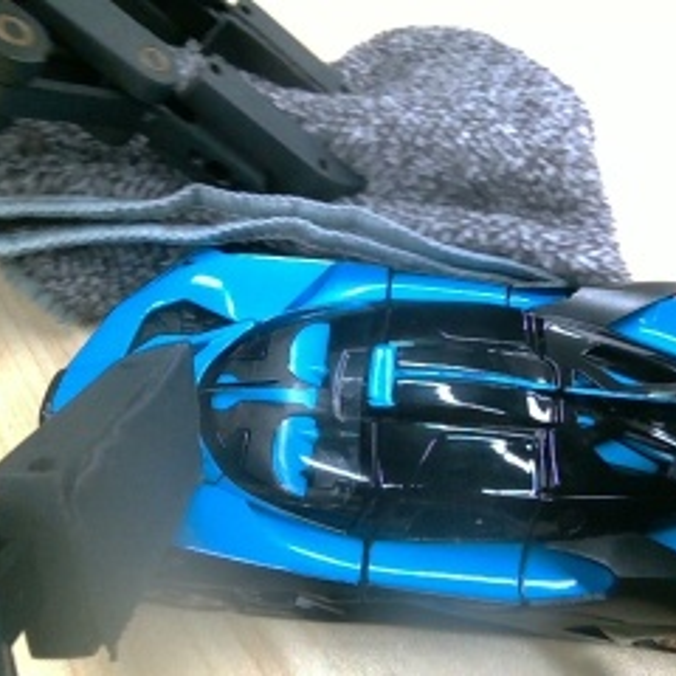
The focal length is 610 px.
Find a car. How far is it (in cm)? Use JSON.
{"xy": [437, 443], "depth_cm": 9.6}
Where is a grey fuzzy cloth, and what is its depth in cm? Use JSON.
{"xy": [457, 125], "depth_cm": 12.8}
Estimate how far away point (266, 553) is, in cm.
9.5
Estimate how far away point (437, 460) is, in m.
0.096
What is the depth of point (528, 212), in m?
0.130
